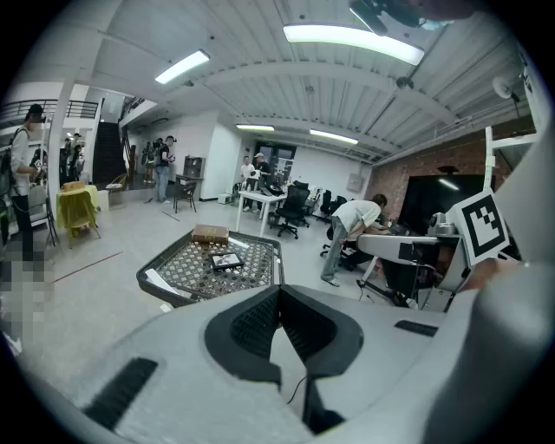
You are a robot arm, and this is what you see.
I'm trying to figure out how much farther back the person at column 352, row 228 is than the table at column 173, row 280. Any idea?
The depth gap between the table at column 173, row 280 and the farther person at column 352, row 228 is 113 cm.
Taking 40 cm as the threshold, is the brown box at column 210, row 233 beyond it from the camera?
yep
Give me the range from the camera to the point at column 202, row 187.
Looking through the camera, the point at column 202, row 187 is about 362 cm away.
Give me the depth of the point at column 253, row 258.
Measured from the camera, the point at column 253, row 258 is 72 cm away.
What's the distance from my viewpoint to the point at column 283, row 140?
The point at column 283, row 140 has a depth from the camera of 465 cm.
